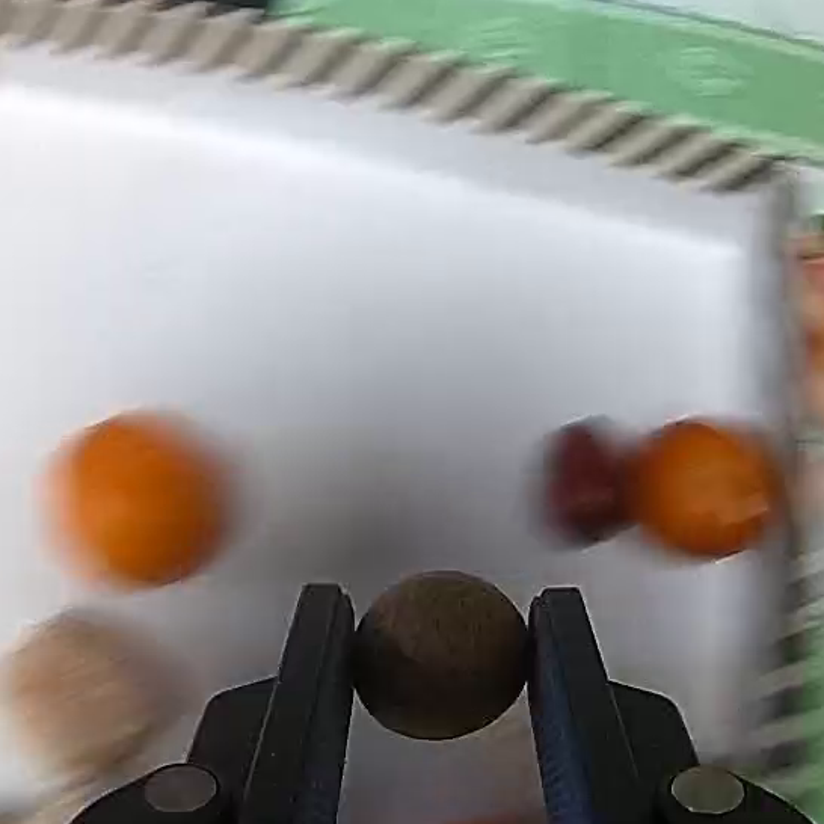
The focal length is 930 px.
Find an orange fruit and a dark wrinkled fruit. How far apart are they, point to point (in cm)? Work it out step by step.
Orange fruit: at (132, 491), depth ≈ 16.4 cm
Dark wrinkled fruit: at (584, 483), depth ≈ 19.2 cm
Difference in the image plane ≈ 8.7 cm
Depth difference = 19.2 - 16.4 = 2.8 cm
Total distance = √(difference in the image plane² + depth difference²) = √(8.7² + 2.8²) = 9.1 cm
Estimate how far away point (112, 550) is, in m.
0.16
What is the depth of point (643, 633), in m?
0.20
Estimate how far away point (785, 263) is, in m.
0.21
